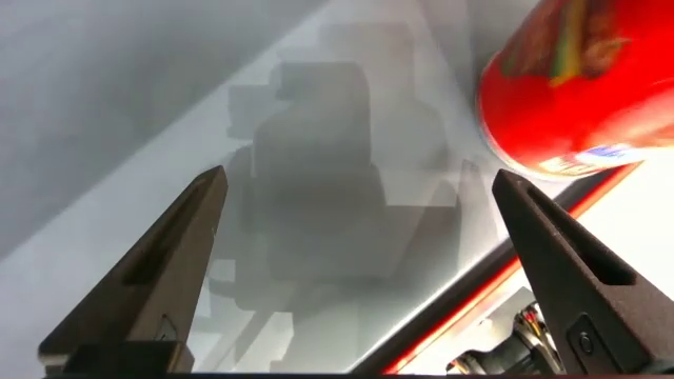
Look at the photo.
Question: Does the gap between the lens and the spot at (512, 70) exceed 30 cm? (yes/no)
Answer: no

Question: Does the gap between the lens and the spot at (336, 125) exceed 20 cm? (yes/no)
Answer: no

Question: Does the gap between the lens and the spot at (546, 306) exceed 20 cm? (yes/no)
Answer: no

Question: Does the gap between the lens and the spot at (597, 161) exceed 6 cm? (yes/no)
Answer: yes

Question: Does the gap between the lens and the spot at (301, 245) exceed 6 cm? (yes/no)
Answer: yes

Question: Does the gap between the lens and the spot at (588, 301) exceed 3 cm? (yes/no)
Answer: yes

